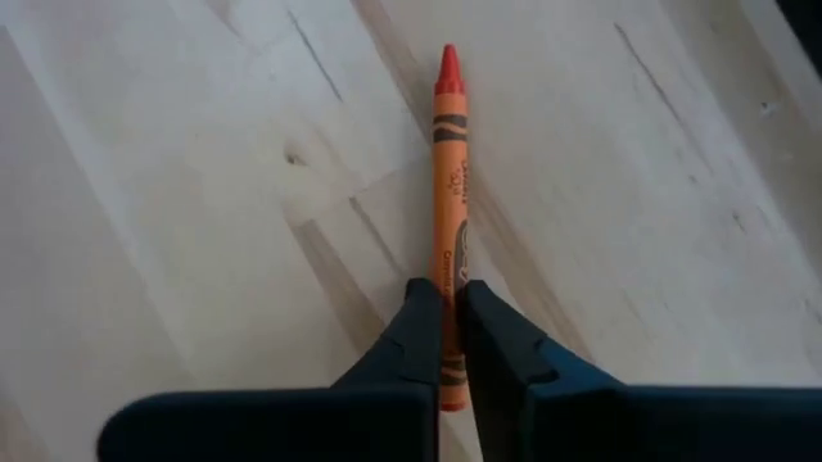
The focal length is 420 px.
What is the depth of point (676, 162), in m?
0.093
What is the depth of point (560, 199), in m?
0.095
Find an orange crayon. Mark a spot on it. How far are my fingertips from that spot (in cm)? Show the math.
Where the fingertips would meet: pixel (459, 302), depth ≈ 10.9 cm
Orange crayon: pixel (450, 130), depth ≈ 9.0 cm
Forward = object depth - fingertip depth = 9.0 - 10.9 = -1.9 cm
Right of the fingertips ≈ -0.4 cm
Down from the fingertips ≈ -4.0 cm
Total distance = √(forward² + right² + down²) = √((-1.9)² + (-0.4)² + (-4.0)²) = 4.4 cm
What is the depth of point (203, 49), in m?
0.096
